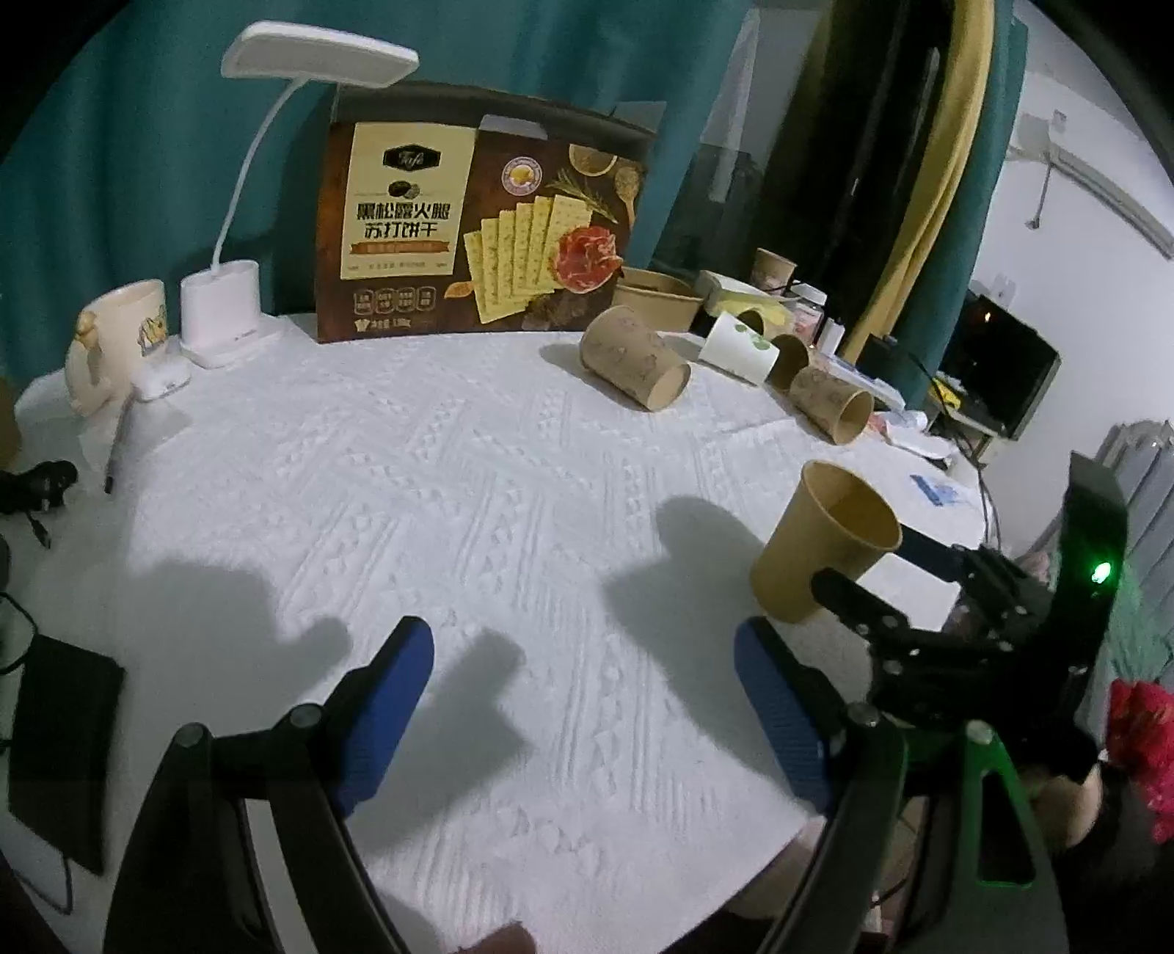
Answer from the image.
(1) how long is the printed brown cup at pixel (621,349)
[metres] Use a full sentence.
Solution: In the real world, the longest dimension of the printed brown cup at pixel (621,349) is about 0.104 metres.
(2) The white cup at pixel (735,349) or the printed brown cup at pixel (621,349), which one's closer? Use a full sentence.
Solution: Between the printed brown cup at pixel (621,349) and the white cup at pixel (735,349), the one that comes first in depth is the printed brown cup.
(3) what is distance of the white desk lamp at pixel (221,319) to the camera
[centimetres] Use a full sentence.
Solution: In this image, the depth of the white desk lamp at pixel (221,319) is roughly 30.7 centimetres.
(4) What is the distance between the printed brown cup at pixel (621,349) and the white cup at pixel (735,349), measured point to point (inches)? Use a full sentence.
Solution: As the crow flies, the printed brown cup at pixel (621,349) to the white cup at pixel (735,349) is 7.5 inches.
